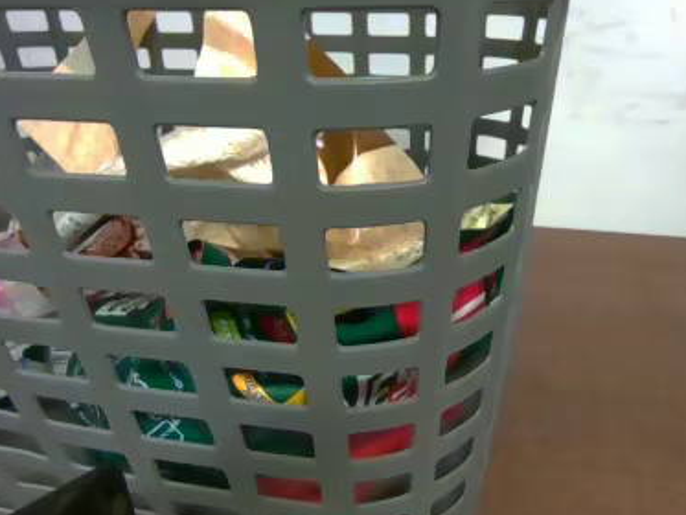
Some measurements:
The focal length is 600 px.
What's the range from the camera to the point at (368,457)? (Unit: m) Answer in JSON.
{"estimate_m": 0.180}
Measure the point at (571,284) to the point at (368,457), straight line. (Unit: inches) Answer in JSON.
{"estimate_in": 14.3}
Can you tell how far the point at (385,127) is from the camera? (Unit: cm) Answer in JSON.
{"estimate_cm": 12.2}
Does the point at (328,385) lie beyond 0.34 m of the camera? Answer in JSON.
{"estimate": false}
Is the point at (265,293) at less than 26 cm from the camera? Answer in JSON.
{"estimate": true}
